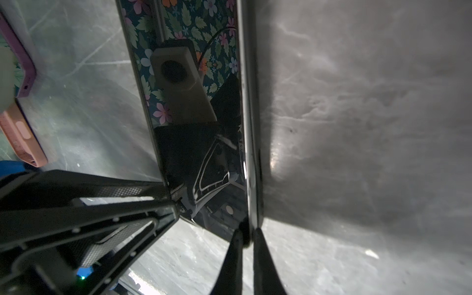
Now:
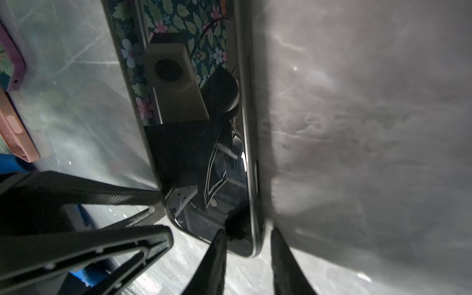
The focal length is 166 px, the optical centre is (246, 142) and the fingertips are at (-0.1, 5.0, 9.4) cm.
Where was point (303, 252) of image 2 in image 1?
[312, 233]
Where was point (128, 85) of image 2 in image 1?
[139, 82]
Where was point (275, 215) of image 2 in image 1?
[283, 200]
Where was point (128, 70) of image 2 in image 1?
[140, 69]
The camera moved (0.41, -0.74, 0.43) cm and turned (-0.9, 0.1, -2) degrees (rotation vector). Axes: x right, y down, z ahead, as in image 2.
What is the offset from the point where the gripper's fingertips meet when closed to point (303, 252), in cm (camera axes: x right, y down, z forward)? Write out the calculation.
Match in image 1: (312, 233)
Lens distortion: small
With the camera's turn undone = (312, 233) rotated by (0.9, -0.1, 2) degrees = (308, 232)
Disparity in y = 232 - 252 = -20 px
Pixels from centre = 232 - 142 = 90 px
Depth = (focal length · move down - pixels from centre · move ahead) / disparity = (166 · (-0.74) - 90 · 0.43) / (-20) = (-122.84 - 38.7) / (-20) = -161.54 / (-20) = 8.1 cm
Right of the camera ≈ 2.8 cm
Down from the camera ≈ 5.0 cm
Offset = (right, down, depth) - fingertips = (2.8, 5.0, 8.1) - (-0.1, 5.0, 9.4) = (2.9, 0.0, -1.3) cm
Between the fingers? maybe
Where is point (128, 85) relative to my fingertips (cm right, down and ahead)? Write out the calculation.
Match in image 1: (139, 82)
Lens distortion: small
With the camera's turn undone = (139, 82) rotated by (0.9, -0.1, 2) degrees = (140, 75)
Disparity in x = 140 - 128 = 12 px
Pixels from centre = 140 - 246 = -106 px
Depth = (focal length · move right - pixels from centre · move ahead) / disparity = (166 · 0.41 - (-106) · 0.43) / 12 = (68.06 - (-45.58)) / 12 = 113.64 / 12 = 9.5 cm
Right of the camera ≈ -6.8 cm
Down from the camera ≈ -3.1 cm
Offset = (right, down, depth) - fingertips = (-6.8, -3.1, 9.5) - (-0.1, 5.0, 9.4) = (-6.7, -8.1, 0.1) cm
Between the fingers? no
